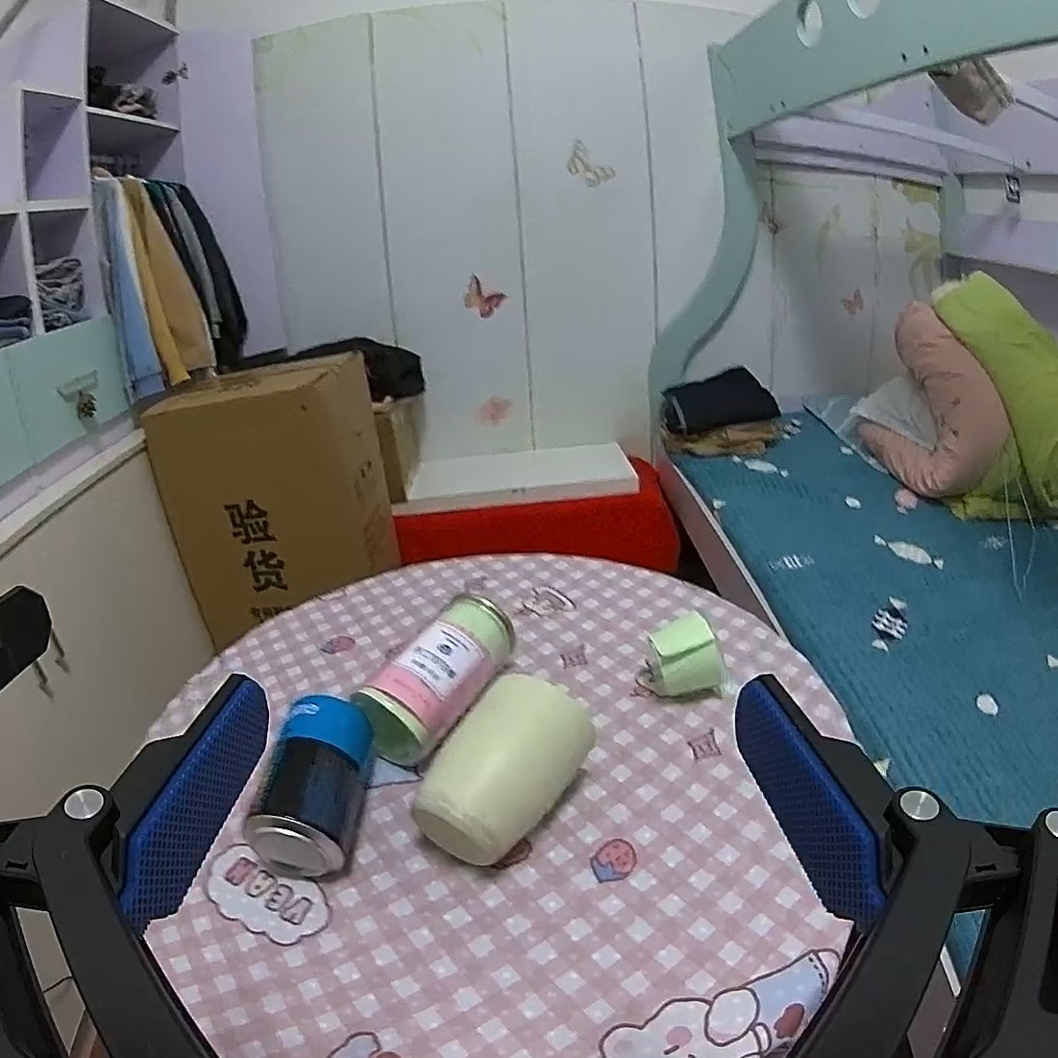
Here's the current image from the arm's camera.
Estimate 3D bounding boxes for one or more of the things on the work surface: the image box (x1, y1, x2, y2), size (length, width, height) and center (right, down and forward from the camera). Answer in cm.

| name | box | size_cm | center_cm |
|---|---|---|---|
| black and blue can | [245, 696, 375, 878] | [10.9, 5.8, 6.5] | [-12.7, 17.1, 33.1] |
| pale green cylinder | [411, 674, 595, 866] | [11.2, 6.0, 7.4] | [-1.3, 15.5, 33.2] |

